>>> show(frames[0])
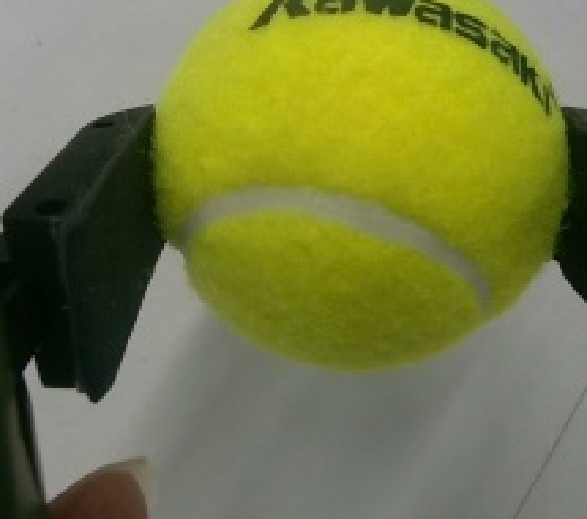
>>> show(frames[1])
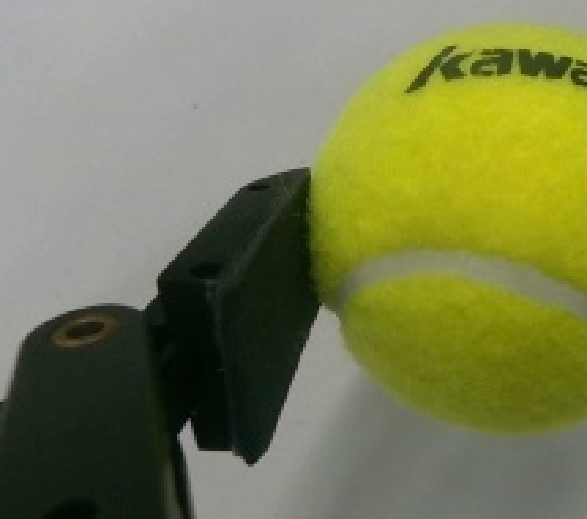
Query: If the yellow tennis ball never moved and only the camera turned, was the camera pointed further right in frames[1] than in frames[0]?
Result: no
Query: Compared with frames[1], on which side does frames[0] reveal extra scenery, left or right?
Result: right
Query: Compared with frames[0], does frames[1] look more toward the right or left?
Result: left
